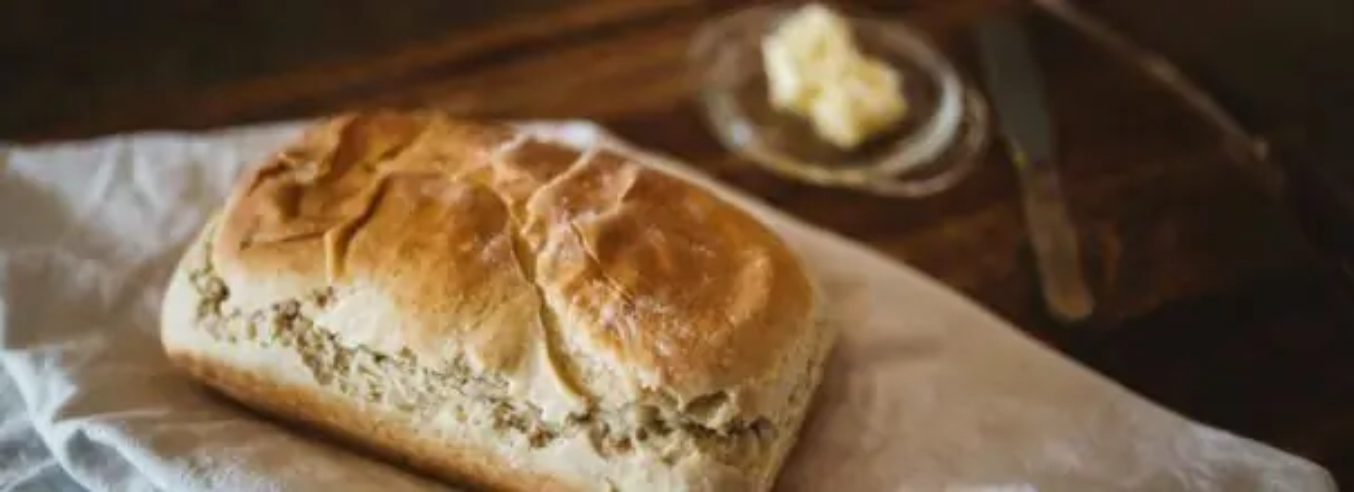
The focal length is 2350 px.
What's the actual width across the knife handle? Use millimeters.
19 mm
Can I get the width of the knife? Use millimeters.
17 mm
